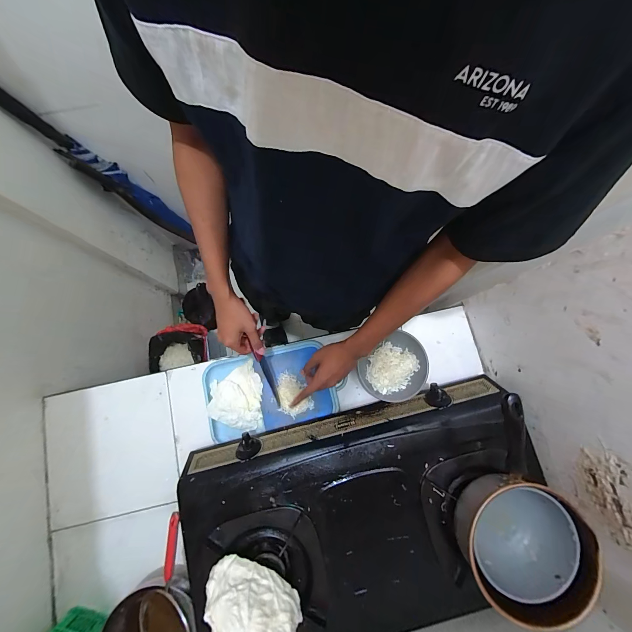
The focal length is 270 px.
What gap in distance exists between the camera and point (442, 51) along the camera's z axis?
0.31 metres

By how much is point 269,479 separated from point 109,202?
110.1cm

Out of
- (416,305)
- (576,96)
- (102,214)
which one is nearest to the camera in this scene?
(576,96)

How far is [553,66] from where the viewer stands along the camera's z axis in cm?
25.7

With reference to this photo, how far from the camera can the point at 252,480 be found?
527mm

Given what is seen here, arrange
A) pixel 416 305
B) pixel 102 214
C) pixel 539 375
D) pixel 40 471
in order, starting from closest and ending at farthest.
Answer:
pixel 416 305, pixel 539 375, pixel 40 471, pixel 102 214

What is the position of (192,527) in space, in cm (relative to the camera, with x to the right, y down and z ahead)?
(-22.9, 39.1, 50.9)

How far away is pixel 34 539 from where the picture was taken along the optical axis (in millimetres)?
564

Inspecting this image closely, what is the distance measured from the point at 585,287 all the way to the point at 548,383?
0.20 m

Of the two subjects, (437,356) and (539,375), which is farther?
(437,356)

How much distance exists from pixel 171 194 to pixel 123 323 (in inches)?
21.51

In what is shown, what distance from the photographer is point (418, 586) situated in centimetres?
49.2

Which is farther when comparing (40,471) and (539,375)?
(40,471)

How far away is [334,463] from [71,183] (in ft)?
3.72

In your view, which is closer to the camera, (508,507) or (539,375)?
(508,507)

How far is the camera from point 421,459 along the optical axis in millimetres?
550

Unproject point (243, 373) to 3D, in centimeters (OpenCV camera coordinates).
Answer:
(-17.6, 13.9, 66.8)

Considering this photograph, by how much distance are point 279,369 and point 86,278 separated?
0.75 meters

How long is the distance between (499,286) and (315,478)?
1.788ft

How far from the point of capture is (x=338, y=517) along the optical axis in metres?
0.52

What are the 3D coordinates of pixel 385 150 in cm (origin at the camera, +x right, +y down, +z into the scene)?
(5.3, -12.7, 21.2)

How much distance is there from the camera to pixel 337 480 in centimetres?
53.0

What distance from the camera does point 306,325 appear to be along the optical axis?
1451 mm
